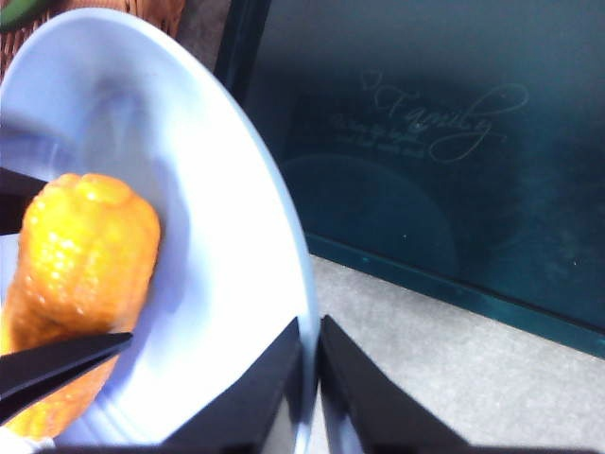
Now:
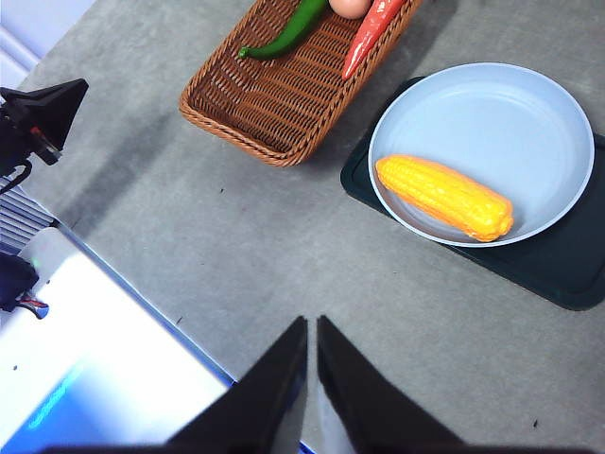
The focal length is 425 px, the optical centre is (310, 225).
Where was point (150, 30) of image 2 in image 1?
out of view
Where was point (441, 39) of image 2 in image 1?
out of view
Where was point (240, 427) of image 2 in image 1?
on the gripper
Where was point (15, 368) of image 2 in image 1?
out of view
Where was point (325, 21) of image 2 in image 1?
out of view
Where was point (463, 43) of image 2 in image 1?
out of view
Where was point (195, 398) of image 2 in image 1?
out of view
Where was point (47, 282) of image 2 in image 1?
out of view
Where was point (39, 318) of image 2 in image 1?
out of view
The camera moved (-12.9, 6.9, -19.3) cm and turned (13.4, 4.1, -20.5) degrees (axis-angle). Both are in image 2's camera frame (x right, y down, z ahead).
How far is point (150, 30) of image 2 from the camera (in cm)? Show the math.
Same point in image 1: out of view, so can't triangulate
Estimated depth ≈ 68.9 cm
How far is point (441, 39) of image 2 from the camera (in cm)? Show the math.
Same point in image 1: out of view, so can't triangulate
Estimated depth ≈ 50.8 cm
